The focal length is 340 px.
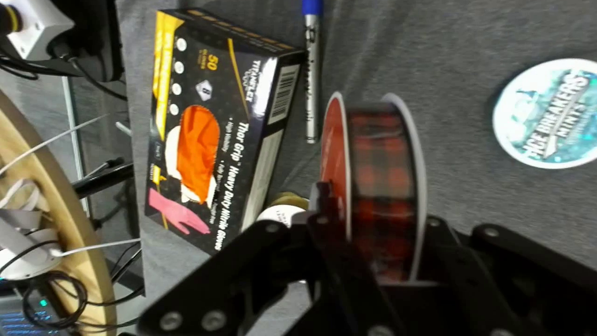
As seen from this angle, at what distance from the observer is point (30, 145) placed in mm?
575

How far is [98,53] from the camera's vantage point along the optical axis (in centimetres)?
43.7

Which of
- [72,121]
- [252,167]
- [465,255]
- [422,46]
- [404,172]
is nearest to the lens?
[465,255]

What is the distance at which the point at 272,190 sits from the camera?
39.8 cm

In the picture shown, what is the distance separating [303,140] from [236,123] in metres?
0.077

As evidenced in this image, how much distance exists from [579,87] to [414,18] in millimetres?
126

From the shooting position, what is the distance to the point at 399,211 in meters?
0.120

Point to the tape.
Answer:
[385, 172]

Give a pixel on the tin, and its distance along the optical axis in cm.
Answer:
[547,115], 24.6 cm

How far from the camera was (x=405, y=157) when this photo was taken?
124 mm

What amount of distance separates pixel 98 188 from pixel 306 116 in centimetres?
95.8

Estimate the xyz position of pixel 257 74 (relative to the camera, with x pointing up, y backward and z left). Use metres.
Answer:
(0.081, -0.293, 0.035)

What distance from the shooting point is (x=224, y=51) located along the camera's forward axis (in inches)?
11.76

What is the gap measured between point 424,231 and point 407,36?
21.5 centimetres

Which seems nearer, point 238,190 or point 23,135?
point 238,190

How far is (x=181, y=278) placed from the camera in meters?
0.528

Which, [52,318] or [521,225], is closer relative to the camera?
[521,225]

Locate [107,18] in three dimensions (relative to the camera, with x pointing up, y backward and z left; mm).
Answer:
(184, -417, 232)

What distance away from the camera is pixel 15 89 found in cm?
160.9
